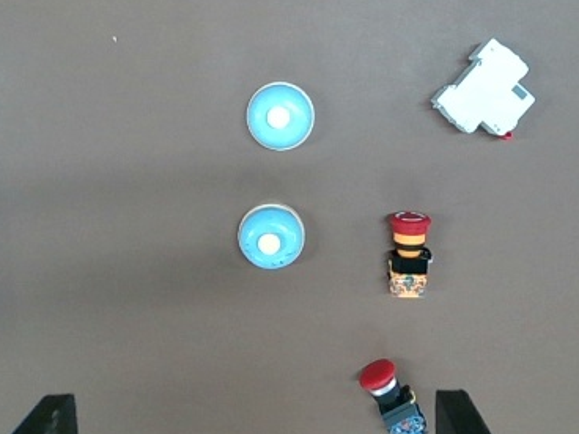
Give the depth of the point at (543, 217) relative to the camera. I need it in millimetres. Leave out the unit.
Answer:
583
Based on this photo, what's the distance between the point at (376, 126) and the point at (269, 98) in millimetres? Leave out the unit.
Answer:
106
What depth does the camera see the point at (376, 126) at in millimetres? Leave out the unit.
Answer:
574
